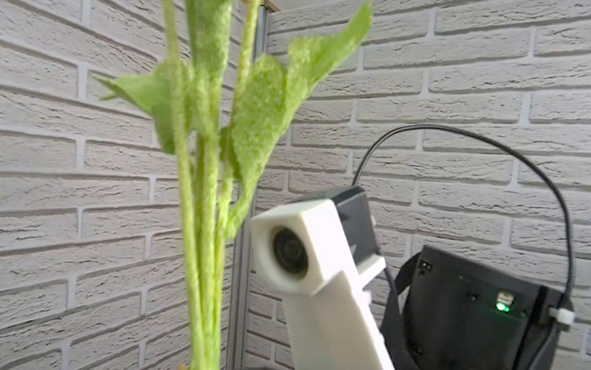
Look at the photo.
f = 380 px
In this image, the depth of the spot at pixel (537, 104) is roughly 25.6in.
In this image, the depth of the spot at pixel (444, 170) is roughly 27.9in.
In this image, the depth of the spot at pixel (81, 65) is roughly 19.3in.
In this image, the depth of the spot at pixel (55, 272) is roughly 19.0in.
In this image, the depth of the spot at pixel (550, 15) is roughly 25.4in.
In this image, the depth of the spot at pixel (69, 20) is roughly 18.4in.
